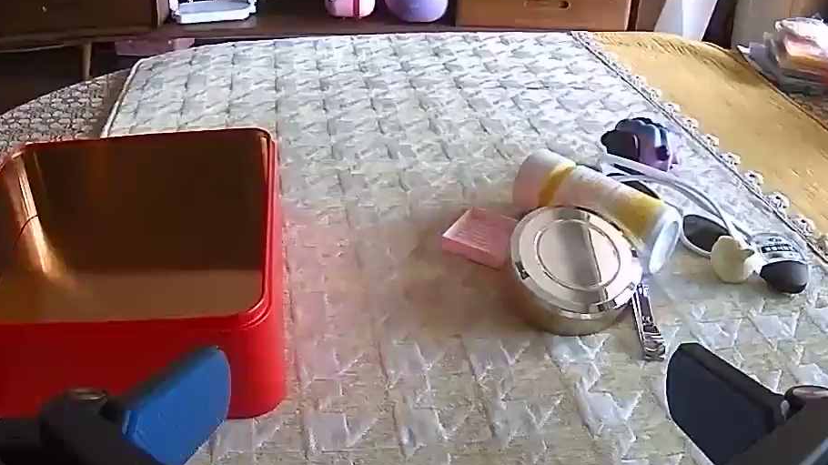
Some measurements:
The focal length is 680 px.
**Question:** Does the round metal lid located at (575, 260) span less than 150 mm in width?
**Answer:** Yep.

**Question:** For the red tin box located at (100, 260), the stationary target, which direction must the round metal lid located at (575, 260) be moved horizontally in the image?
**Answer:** left

